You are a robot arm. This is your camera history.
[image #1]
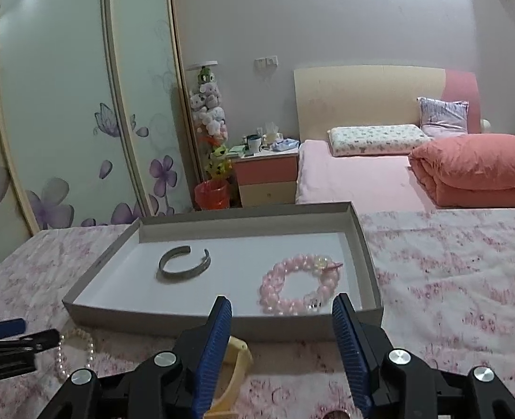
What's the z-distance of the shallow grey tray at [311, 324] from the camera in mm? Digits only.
205

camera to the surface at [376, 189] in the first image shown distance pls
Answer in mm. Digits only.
1217

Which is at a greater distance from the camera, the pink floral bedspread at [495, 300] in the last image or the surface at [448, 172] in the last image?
surface at [448, 172] in the last image

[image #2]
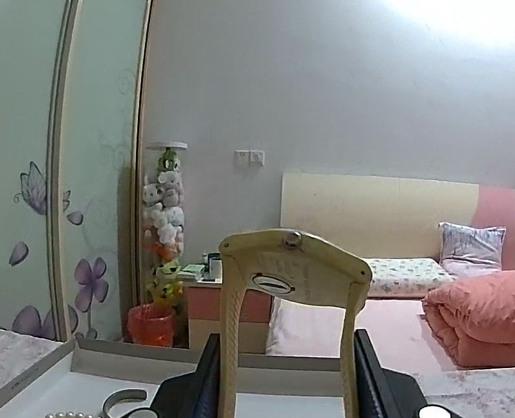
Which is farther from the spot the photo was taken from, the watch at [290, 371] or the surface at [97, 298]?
surface at [97, 298]

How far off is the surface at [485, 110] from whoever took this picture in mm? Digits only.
2106

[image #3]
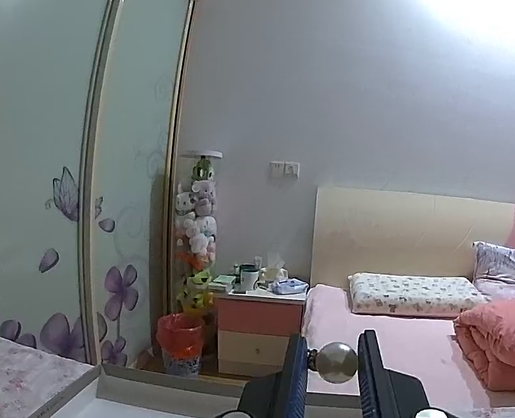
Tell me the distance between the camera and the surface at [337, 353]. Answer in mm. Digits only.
115

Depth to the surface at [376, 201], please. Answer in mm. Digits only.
2100

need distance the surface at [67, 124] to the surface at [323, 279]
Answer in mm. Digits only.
1505

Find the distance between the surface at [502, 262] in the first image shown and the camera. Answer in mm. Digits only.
244

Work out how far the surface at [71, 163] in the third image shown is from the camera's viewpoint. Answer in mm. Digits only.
1448

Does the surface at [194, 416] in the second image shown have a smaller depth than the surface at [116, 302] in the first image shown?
Yes.

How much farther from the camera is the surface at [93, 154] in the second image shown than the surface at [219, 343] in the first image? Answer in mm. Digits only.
1702

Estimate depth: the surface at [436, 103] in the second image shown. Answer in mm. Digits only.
2139

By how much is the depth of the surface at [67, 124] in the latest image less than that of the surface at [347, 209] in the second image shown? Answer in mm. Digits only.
750

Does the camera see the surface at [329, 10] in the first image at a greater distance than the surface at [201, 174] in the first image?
No.

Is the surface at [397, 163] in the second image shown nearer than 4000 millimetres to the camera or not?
Yes.

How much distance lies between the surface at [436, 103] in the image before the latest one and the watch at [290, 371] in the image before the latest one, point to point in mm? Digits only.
2195

